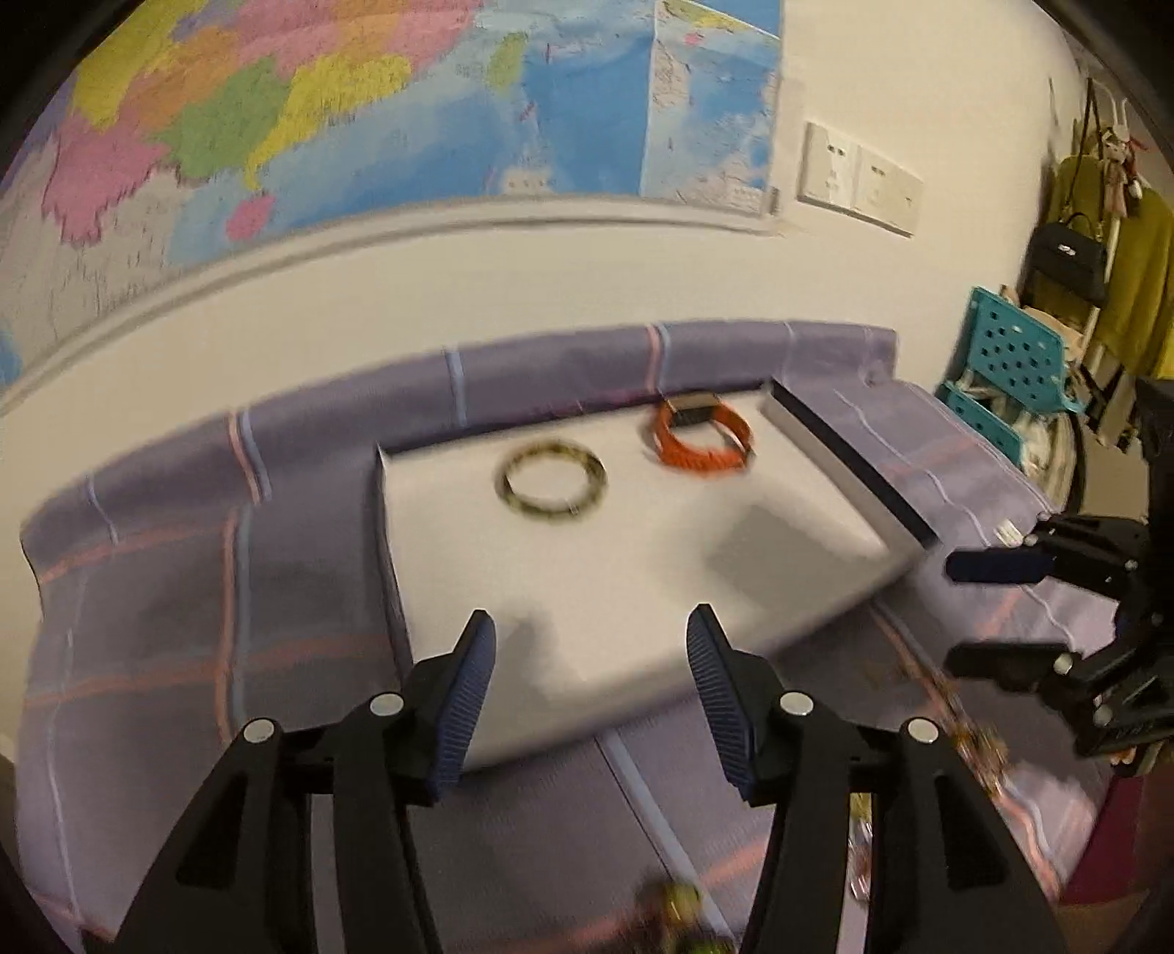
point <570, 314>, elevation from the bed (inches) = 2.0
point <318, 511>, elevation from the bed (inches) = 0.0
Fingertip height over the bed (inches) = 2.6
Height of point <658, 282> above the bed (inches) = 2.9
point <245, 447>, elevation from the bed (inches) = 0.7
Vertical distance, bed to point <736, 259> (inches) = 3.9
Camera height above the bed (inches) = 7.3
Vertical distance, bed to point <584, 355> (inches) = 0.9
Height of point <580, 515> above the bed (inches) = 0.0
